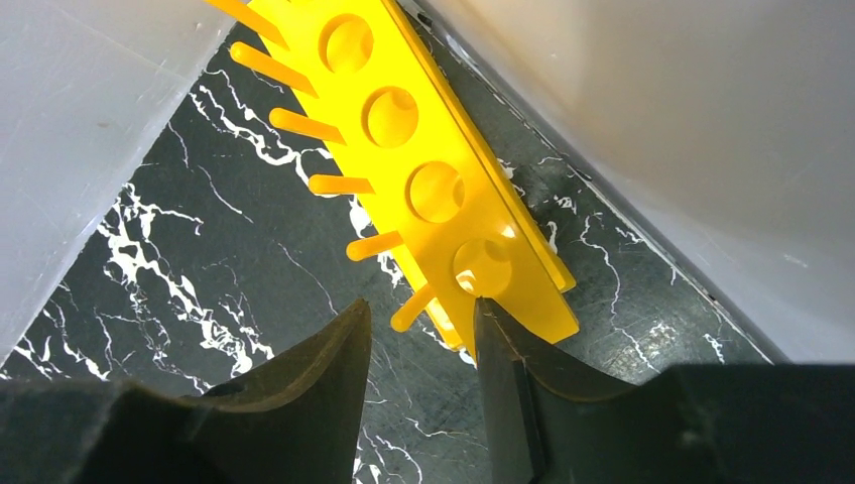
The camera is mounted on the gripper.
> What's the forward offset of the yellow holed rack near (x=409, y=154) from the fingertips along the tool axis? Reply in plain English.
Looking down the gripper's axis, the fingertips are behind the yellow holed rack near (x=409, y=154) by 43 millimetres.
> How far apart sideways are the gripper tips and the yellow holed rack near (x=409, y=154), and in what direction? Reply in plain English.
In the left-right direction, the yellow holed rack near (x=409, y=154) is displaced from the claw by 2 millimetres to the right.
